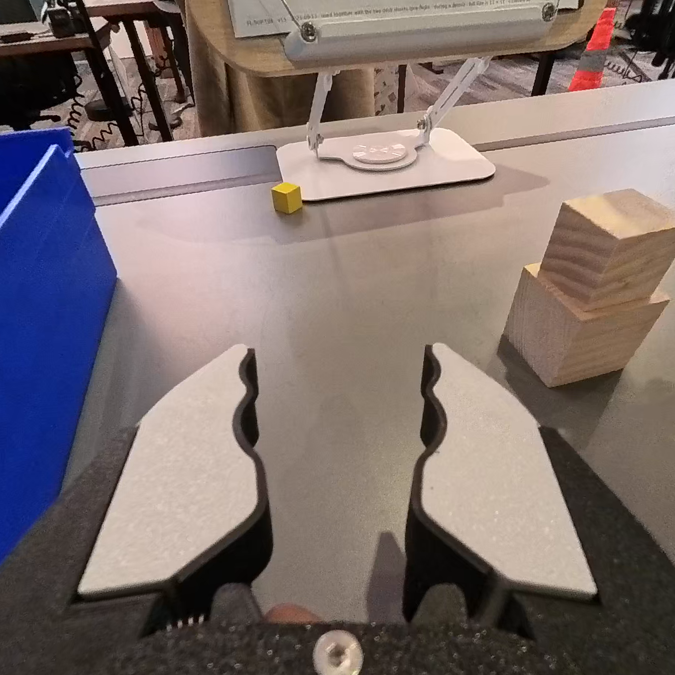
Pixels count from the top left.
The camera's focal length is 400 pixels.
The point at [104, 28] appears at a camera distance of 191.7 centimetres.
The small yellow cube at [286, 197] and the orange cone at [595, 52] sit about 171.7 centimetres from each other.
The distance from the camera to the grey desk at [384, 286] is 30.8 centimetres.
